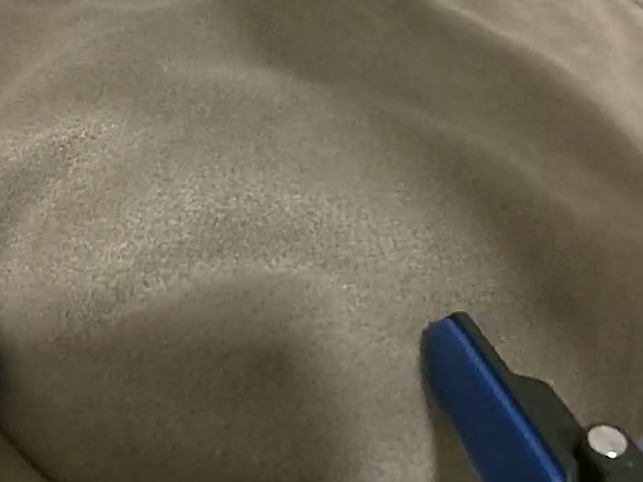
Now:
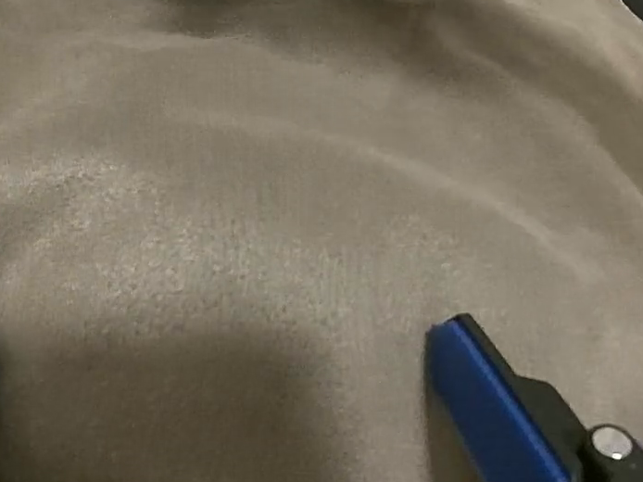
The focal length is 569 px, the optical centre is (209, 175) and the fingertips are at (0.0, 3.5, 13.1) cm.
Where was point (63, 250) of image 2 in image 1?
[67, 208]
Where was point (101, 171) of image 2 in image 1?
[102, 130]
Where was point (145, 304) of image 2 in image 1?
[151, 254]
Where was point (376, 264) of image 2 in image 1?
[375, 208]
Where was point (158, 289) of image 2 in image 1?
[163, 239]
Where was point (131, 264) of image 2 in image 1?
[135, 216]
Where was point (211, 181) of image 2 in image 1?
[210, 133]
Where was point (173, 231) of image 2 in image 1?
[175, 182]
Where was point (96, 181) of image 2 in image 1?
[98, 139]
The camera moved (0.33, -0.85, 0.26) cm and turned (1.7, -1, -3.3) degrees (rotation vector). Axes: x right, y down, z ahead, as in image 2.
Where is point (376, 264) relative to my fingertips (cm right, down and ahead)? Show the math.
In image 1: (375, 208)
Lens distortion: too large to triangulate
Estimated depth ~ 13.1 cm
Right of the camera ~ 4.0 cm
Down from the camera ~ 2.1 cm
From the fingertips = (right, down, depth) - fingertips = (4.0, 2.1, 13.1) - (0.0, 3.5, 13.1) = (4.0, -1.4, 0.0) cm
Would closing now pinch that exact spot? maybe
